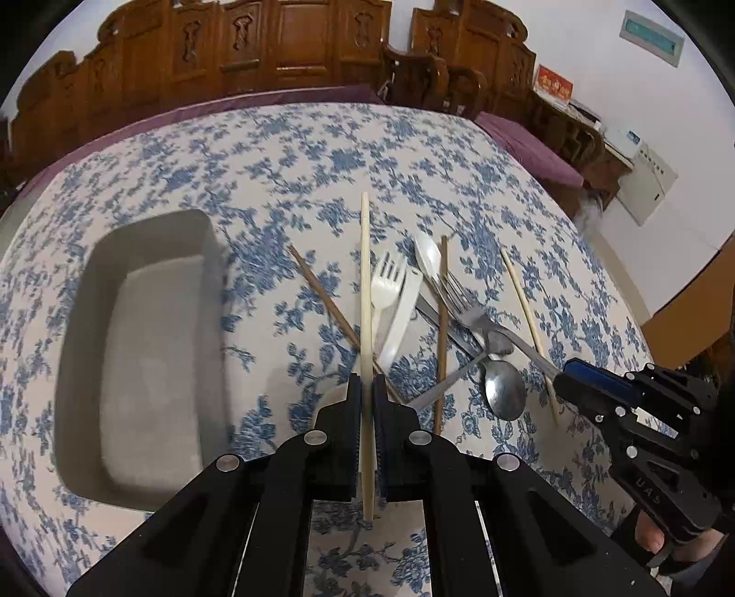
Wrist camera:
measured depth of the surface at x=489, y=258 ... 277 millimetres
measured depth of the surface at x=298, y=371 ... 187 millimetres
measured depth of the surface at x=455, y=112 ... 693 millimetres
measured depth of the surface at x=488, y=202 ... 339 millimetres
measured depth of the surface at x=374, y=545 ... 132 millimetres
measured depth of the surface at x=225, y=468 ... 63 millimetres
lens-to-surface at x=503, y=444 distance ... 177 millimetres
